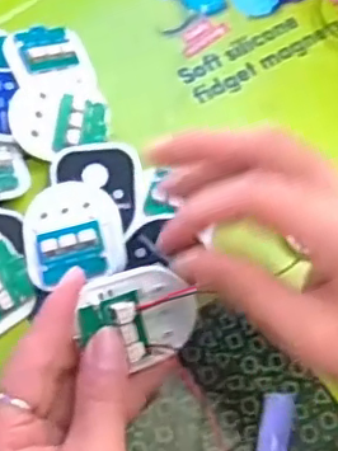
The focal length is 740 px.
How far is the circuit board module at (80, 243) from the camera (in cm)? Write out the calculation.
Opposite edges: (51, 185), (51, 291)
Real size ≈ 5.6 cm
Apparent size = 291 - 185 = 106 px
Depth = focal length * real size / apparent size = 740 * 5.6 / 106 = 39.1 cm
